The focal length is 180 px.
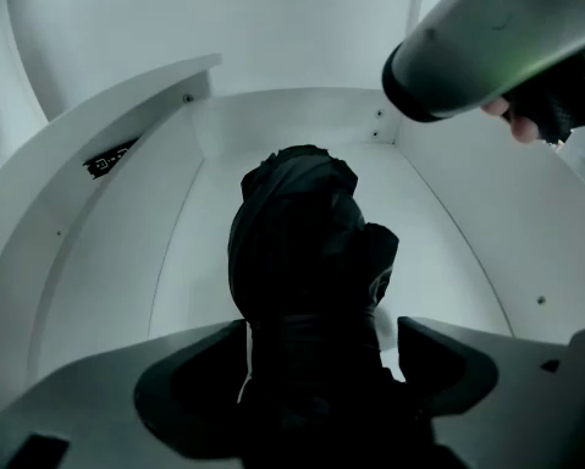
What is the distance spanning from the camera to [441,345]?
5.7 centimetres

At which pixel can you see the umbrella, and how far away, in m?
(301, 242), 0.094 m

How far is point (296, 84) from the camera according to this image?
199 millimetres

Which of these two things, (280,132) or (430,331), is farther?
(280,132)

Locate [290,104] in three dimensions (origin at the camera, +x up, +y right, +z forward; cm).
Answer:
(17.6, -0.8, 21.9)

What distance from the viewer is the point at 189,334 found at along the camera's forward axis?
8.5cm

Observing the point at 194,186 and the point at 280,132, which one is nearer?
the point at 194,186

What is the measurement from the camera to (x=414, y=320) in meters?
0.09

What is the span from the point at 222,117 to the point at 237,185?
102mm

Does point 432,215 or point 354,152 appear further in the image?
point 354,152

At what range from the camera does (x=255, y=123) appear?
9.33 inches

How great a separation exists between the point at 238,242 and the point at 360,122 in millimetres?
257

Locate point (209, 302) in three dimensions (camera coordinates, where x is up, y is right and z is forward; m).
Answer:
(-0.055, -0.068, 0.142)

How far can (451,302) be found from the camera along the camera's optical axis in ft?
0.42

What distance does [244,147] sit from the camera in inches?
10.39

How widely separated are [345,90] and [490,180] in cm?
21.2

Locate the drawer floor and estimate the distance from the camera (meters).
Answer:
(440,261), 0.150 meters

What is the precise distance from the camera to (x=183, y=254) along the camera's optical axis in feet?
0.55

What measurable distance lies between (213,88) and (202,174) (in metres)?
0.12
